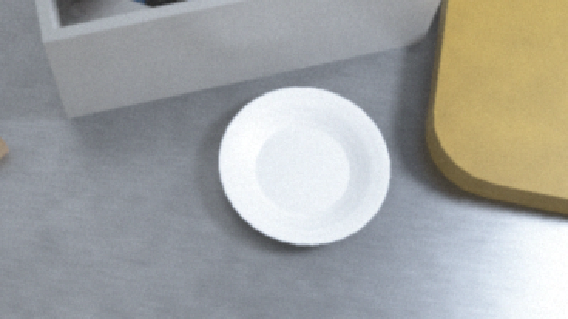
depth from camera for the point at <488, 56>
approximately 1.028 m
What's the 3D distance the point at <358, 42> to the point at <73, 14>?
approximately 0.321 m
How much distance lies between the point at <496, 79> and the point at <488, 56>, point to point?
approximately 0.029 m
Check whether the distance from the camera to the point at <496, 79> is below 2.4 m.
yes
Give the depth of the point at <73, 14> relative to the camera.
approximately 1.006 m
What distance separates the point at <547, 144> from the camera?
approximately 0.994 m
